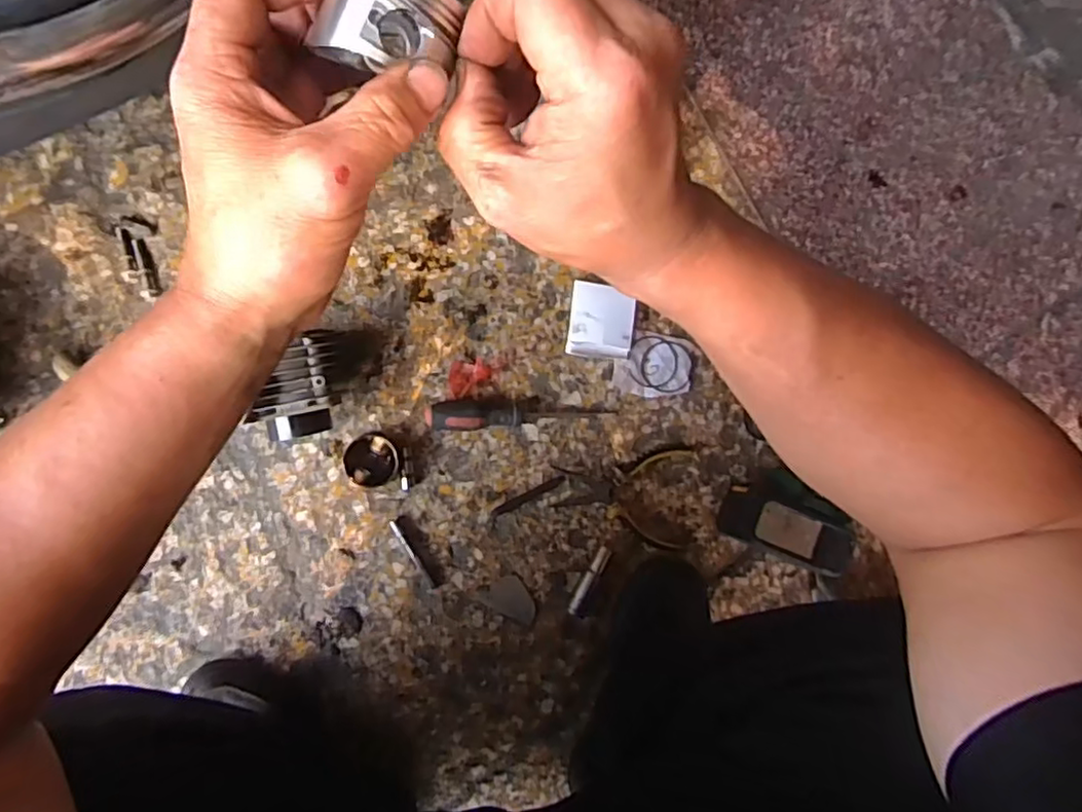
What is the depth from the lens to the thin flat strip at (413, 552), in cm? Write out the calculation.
Edges: (397, 517), (433, 589)
Actual size across the line of sight ≈ 8.1 cm
Size in the image = √((433 − 397)² + (589 − 517)²) = 80 px
Focal length ≈ 660 px
Distance from the camera = focal length × actual size ÷ size in the image = 660 × 8.1 ÷ 80 = 66.8 cm
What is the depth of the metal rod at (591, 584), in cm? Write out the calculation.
Edges: (606, 546), (572, 615)
Actual size across the line of sight ≈ 7.9 cm
Size in the image = √((606 − 572)² + (615 − 546)²) = 77 px
Distance from the camera = focal length × actual size ÷ size in the image = 660 × 7.9 ÷ 77 = 67.7 cm
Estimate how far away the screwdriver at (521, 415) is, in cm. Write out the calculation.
Edges: (426, 418), (615, 411)
Actual size across the line of sight ≈ 19.3 cm
Size in the image = √((615 − 426)² + (418 − 411)²) = 189 px
Distance from the camera = focal length × actual size ÷ size in the image = 660 × 19.3 ÷ 189 = 67.4 cm
